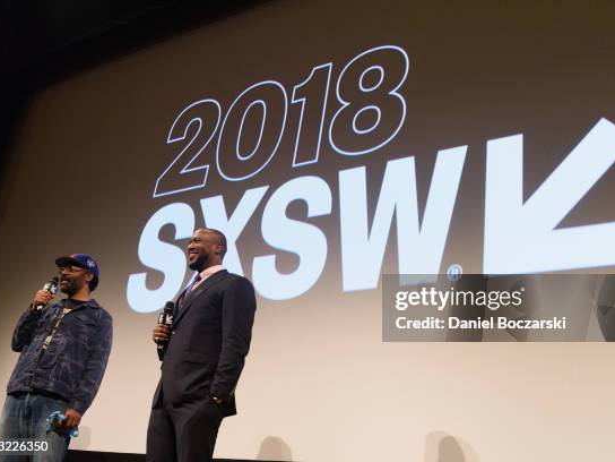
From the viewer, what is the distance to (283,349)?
3716 mm

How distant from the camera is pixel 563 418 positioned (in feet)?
9.30

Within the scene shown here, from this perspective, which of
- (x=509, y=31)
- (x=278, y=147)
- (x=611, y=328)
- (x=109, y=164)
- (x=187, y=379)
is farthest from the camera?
(x=109, y=164)

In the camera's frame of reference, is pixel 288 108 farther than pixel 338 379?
Yes

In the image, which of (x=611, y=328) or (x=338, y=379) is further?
(x=338, y=379)

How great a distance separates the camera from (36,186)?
543cm

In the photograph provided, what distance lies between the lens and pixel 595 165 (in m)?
3.03

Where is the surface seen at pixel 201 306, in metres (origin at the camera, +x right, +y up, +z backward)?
(-0.38, -0.27, -2.53)

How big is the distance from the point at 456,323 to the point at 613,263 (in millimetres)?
725

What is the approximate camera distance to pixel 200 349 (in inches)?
96.2

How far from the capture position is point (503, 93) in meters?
3.37

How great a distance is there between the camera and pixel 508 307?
120 inches

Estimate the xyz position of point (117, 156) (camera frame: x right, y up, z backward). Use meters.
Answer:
(-1.32, 0.52, -4.93)

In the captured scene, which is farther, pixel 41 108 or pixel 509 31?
pixel 41 108

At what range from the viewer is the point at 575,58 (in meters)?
3.21

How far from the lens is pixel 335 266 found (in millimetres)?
3611

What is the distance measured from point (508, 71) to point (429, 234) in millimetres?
877

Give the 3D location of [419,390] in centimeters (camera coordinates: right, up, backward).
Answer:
(51, -72, -321)

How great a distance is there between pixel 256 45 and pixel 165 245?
4.52 ft

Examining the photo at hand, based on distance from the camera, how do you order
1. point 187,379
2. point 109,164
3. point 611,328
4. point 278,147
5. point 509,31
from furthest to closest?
point 109,164 > point 278,147 > point 509,31 > point 611,328 > point 187,379

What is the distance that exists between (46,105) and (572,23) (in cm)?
416

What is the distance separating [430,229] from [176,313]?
4.37 ft

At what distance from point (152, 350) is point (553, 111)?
258 centimetres
